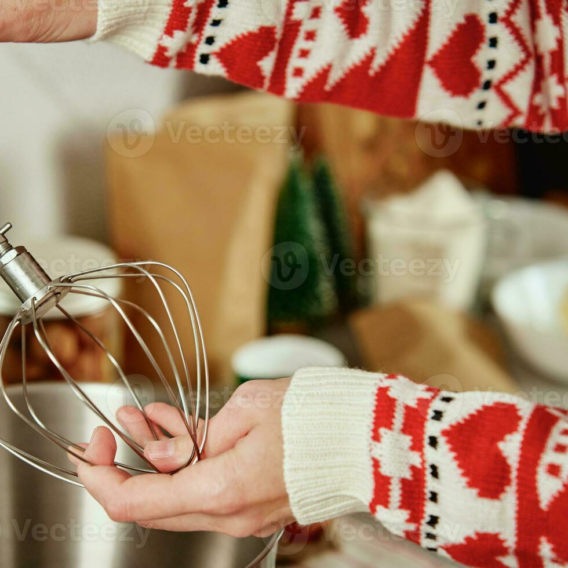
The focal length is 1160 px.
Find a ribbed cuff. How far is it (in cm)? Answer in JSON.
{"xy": [328, 442], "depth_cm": 58.7}
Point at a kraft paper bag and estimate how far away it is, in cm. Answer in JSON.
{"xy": [203, 215], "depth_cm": 97.5}
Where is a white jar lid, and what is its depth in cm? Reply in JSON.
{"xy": [58, 268], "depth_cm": 90.1}
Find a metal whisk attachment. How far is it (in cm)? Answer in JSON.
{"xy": [49, 299], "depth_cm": 57.6}
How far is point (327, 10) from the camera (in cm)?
67.3
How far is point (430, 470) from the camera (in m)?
0.581
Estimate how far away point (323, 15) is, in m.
0.673
